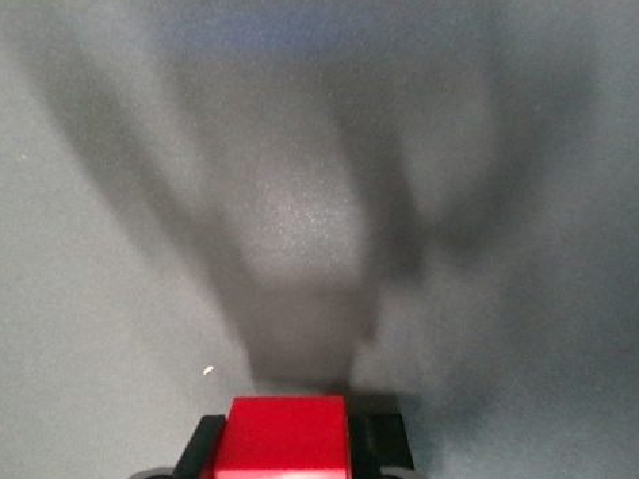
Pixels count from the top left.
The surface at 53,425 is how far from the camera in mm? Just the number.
193

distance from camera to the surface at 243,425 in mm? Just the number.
145

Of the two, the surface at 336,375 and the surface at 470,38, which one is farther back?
surface at 336,375

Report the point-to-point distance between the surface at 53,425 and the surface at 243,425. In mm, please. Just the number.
95

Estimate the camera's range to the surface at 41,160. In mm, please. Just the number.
142

